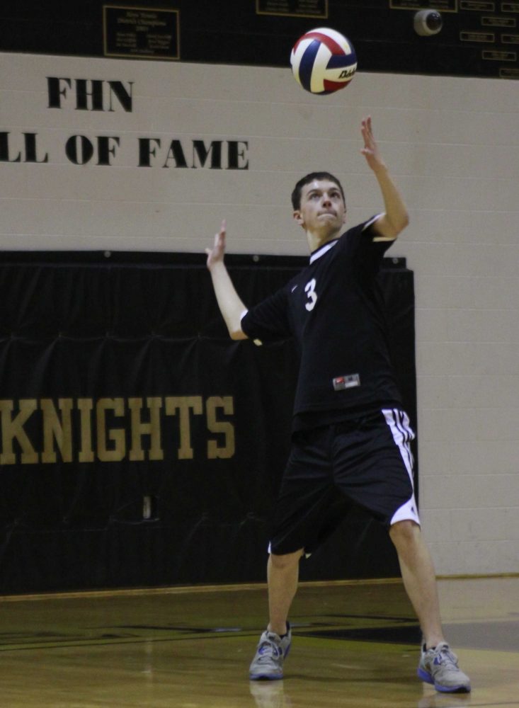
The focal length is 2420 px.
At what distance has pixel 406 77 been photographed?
728 inches

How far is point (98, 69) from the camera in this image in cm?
1714

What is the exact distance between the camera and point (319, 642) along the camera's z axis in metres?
11.1

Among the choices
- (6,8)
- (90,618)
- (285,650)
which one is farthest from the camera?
(6,8)

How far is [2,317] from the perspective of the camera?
54.1ft

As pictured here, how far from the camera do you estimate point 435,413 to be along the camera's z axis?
18.3m

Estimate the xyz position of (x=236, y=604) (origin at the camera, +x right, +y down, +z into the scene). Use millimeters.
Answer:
(-141, 1561, 15055)

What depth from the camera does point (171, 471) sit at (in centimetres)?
1705

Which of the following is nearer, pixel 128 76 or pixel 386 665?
pixel 386 665

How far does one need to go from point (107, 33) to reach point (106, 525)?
11.4 ft

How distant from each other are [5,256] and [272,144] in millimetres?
2419

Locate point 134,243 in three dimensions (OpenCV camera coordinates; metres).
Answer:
(-0.89, -0.78, 17.20)

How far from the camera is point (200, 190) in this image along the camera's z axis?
17578 millimetres

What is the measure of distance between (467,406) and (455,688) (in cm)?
1050

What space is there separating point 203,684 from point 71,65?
8953 millimetres

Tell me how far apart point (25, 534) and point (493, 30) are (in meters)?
5.63

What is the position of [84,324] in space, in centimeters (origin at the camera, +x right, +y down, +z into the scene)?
(-121, -20, 1678)

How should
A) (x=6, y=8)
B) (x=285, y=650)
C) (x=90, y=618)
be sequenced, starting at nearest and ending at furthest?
(x=285, y=650) → (x=90, y=618) → (x=6, y=8)

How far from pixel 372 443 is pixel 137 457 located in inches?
330

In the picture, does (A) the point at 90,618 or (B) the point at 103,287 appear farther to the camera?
(B) the point at 103,287

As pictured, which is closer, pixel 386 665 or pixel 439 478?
pixel 386 665

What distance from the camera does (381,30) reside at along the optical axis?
1837 centimetres

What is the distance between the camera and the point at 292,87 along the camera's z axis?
18.0m
